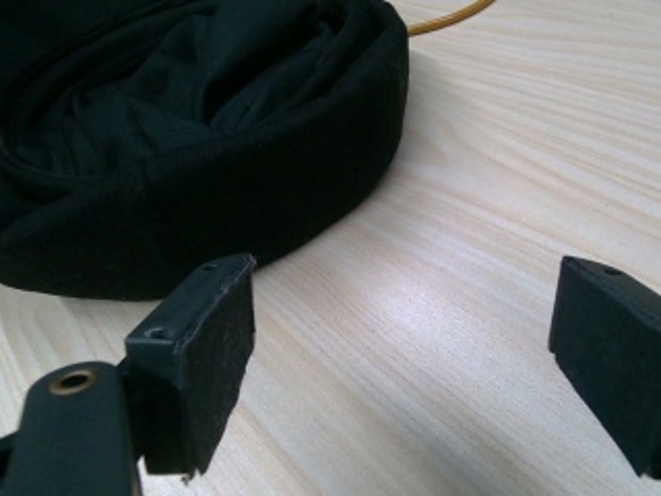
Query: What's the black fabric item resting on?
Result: The black fabric item is on the pale tabletop.
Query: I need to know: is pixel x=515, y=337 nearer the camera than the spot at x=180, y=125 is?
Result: yes
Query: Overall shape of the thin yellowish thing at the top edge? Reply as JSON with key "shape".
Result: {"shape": "thin curved strand"}
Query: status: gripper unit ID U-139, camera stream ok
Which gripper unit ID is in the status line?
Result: The gripper unit ID is U-139.
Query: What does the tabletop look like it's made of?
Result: Light wood or wood-look laminate
